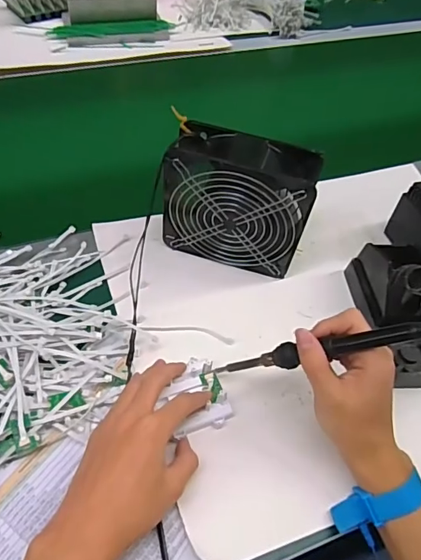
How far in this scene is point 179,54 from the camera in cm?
83.5

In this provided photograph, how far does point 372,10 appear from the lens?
1.042 m

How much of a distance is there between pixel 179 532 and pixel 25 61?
78.2 centimetres

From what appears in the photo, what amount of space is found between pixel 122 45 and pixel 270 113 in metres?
0.387

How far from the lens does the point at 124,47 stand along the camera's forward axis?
0.830 metres

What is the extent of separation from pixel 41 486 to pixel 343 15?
1.071 m

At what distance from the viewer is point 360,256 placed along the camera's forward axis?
52.8 centimetres

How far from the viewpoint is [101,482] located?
32.1 cm

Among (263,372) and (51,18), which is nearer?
(263,372)

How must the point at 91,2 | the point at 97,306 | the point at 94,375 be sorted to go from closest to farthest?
1. the point at 94,375
2. the point at 97,306
3. the point at 91,2

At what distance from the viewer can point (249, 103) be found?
106.9 cm

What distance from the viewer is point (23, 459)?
0.386 metres

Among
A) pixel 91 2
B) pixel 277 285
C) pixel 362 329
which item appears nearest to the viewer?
pixel 362 329

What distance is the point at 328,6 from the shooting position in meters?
1.028

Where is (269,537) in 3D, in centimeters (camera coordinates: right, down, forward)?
(4.7, 21.0, 38.0)

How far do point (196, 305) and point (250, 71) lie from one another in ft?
2.440

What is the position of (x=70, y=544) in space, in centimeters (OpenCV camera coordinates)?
(-9.2, 17.3, 29.9)

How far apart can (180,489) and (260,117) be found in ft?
3.028

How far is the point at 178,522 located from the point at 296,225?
0.954 feet

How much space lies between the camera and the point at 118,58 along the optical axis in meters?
0.810

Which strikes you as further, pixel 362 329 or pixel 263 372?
pixel 263 372

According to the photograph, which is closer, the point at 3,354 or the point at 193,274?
the point at 3,354

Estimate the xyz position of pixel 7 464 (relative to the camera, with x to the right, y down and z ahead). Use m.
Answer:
(-0.171, 0.156, 0.382)
